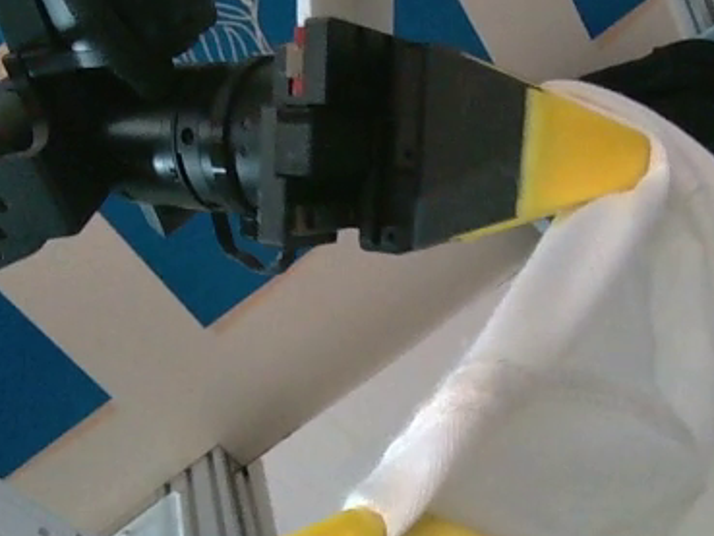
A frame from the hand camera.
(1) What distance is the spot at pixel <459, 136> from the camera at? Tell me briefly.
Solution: Roughly 21.7 centimeters from the viewpoint.
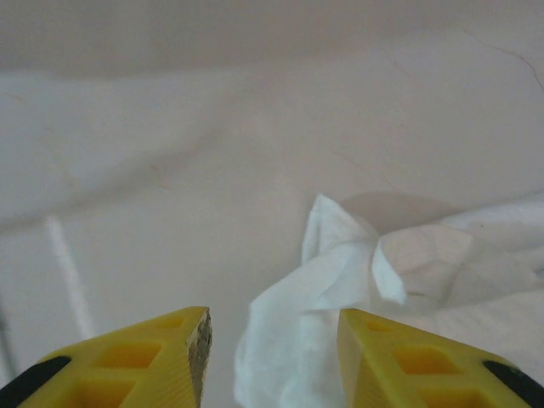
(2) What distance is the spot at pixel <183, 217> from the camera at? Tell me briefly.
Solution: Roughly 20.8 centimeters from the viewpoint.
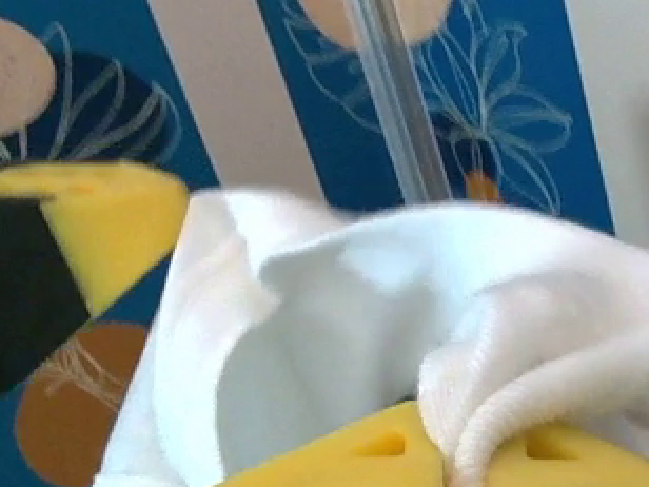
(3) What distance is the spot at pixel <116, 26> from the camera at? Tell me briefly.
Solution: Roughly 78.9 centimeters from the viewpoint.
